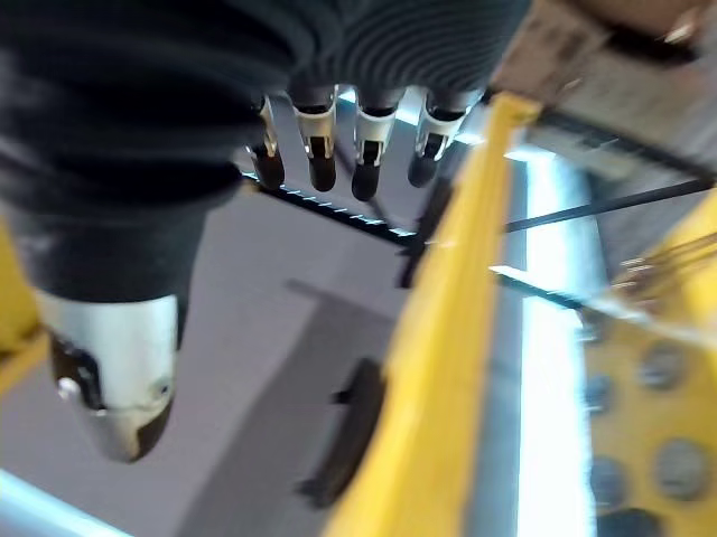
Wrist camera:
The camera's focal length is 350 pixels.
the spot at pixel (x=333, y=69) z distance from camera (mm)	81
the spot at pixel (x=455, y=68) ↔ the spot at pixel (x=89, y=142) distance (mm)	78
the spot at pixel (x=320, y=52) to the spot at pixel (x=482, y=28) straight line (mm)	36
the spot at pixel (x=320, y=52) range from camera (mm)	72
